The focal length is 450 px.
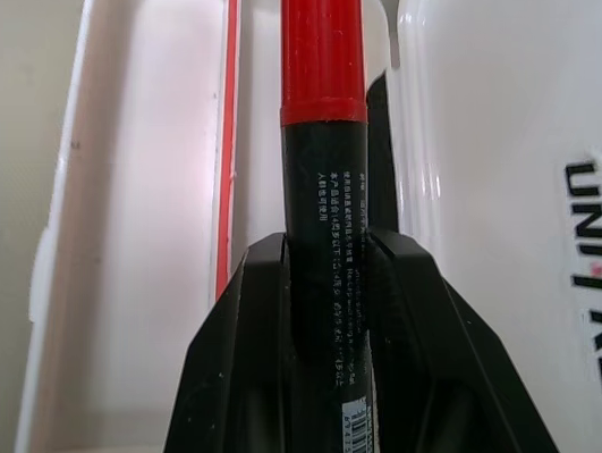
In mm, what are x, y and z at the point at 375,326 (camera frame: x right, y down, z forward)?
(14, 18, 82)

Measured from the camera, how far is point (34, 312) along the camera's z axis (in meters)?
0.113

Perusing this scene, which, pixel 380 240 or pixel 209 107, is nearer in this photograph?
pixel 380 240

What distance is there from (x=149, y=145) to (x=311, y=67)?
84mm

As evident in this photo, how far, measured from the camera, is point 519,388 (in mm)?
62

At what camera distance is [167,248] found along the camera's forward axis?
14.4cm

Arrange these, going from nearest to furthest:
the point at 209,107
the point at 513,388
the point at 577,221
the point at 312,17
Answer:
the point at 513,388, the point at 312,17, the point at 577,221, the point at 209,107

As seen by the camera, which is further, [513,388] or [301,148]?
[301,148]

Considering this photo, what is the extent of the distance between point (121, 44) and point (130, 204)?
2.24 inches

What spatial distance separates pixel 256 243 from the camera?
0.092 m

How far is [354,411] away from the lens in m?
0.091

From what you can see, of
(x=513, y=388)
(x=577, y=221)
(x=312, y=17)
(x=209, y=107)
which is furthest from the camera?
(x=209, y=107)

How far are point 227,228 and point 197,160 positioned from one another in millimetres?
28

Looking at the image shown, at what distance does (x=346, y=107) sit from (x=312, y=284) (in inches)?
1.37

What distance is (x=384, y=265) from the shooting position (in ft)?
0.254

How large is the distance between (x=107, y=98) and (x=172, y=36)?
0.038 meters

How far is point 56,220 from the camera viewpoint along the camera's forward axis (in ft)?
0.394

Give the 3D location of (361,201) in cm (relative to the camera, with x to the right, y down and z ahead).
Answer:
(1.2, -0.5, 8.9)

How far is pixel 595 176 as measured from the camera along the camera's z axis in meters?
0.114

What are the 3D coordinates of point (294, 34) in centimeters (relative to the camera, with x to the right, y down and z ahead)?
(-0.1, -3.8, 8.6)

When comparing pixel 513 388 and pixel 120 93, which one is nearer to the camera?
pixel 513 388

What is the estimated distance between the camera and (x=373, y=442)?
0.312 ft

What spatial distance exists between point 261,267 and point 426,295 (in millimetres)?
27
